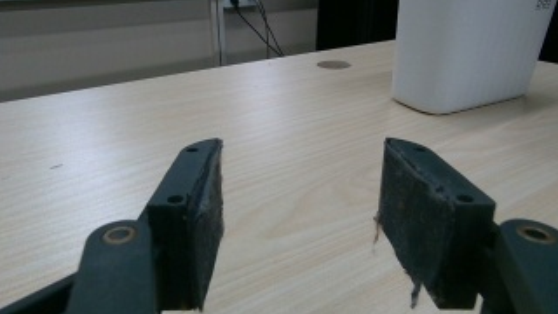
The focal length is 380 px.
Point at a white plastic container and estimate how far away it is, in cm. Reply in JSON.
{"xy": [473, 21], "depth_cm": 31.6}
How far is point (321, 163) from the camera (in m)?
0.28
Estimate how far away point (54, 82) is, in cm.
140.2
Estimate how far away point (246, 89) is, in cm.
43.3
